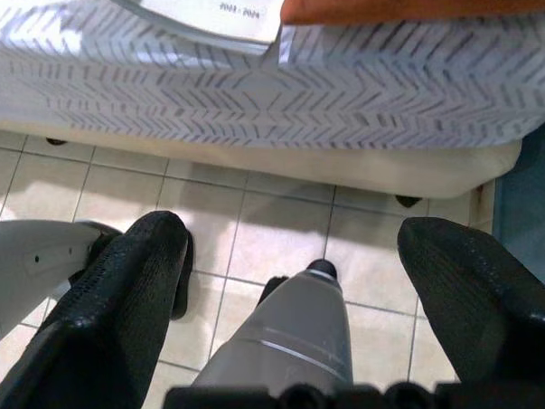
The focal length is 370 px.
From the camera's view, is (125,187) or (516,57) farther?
(125,187)

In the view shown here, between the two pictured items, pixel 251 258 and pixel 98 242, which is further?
pixel 251 258

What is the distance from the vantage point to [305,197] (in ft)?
2.321

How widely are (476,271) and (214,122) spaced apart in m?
0.410

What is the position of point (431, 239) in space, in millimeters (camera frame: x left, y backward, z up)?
(-36, -85, -8)

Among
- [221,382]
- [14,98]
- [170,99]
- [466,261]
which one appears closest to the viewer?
[466,261]

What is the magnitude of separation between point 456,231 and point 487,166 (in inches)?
17.72

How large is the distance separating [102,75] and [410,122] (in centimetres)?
32.9

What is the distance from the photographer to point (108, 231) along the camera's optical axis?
0.455 m

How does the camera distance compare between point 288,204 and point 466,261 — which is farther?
point 288,204

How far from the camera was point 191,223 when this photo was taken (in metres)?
0.729

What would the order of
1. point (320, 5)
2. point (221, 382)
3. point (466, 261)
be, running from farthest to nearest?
point (320, 5)
point (221, 382)
point (466, 261)

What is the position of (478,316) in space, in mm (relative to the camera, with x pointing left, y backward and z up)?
(-38, -67, -20)

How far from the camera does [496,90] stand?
317mm

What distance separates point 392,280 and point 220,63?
48.8 cm

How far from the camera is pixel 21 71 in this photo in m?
0.422

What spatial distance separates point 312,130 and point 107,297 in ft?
1.263

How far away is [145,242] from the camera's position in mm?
78

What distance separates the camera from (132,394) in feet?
0.221

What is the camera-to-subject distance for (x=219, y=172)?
29.21 inches

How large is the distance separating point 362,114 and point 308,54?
0.098m

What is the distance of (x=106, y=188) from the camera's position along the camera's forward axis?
0.770 meters

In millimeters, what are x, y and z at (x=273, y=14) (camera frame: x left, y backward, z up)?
(-1, -307, 158)
